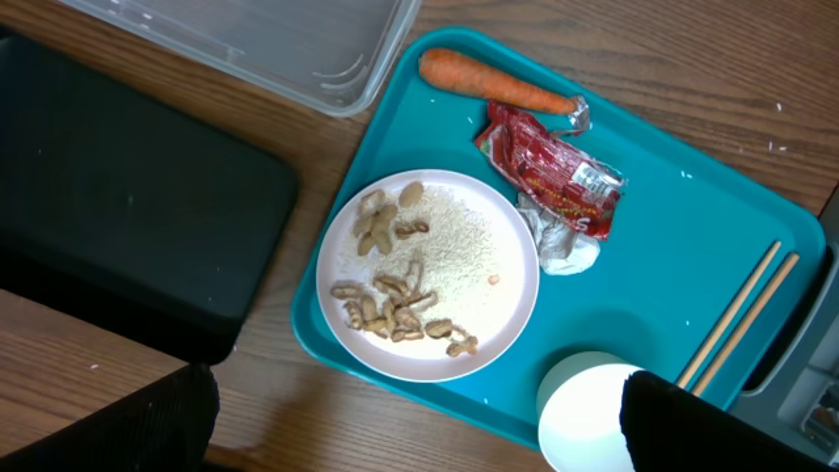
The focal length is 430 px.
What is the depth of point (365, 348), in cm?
37.5
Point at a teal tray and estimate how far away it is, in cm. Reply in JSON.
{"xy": [700, 220], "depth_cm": 37.7}
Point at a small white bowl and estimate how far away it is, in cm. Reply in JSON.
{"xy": [581, 388], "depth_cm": 39.6}
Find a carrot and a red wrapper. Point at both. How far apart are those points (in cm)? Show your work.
Carrot: at (452, 71), depth: about 31.7 cm
Red wrapper: at (552, 171), depth: about 34.6 cm
Gap across the image: about 10.9 cm
Depth gap = 34.6 - 31.7 = 2.9 cm
Total distance = sqrt(gap across the image^2 + depth gap^2) = sqrt(10.9^2 + 2.9^2) = 11.3 cm
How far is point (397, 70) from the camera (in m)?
0.325
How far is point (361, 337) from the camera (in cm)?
37.6
